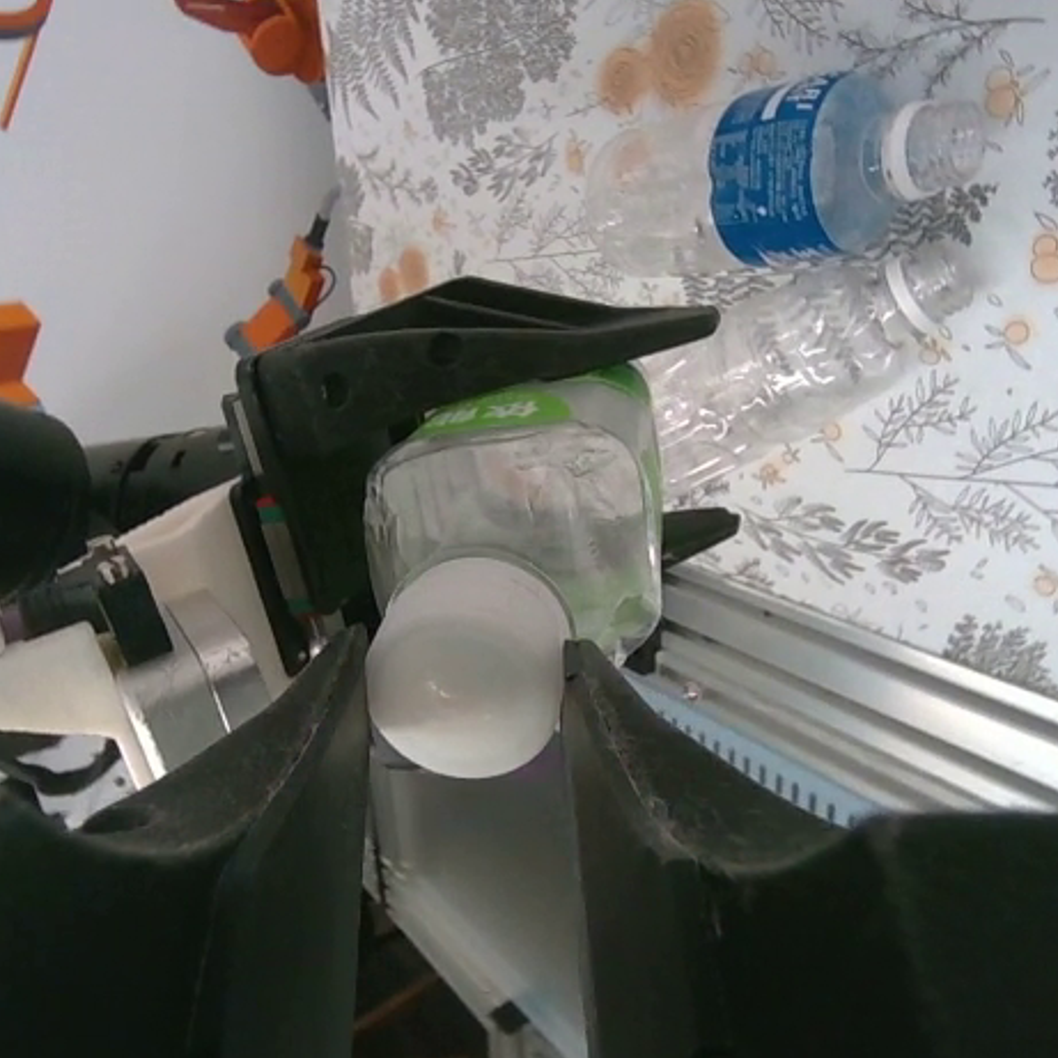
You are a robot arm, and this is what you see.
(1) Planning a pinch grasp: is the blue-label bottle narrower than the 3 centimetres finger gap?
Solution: nope
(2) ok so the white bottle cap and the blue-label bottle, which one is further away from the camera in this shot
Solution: blue-label bottle
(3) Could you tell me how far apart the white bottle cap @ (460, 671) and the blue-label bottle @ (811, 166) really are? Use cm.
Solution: 25.9
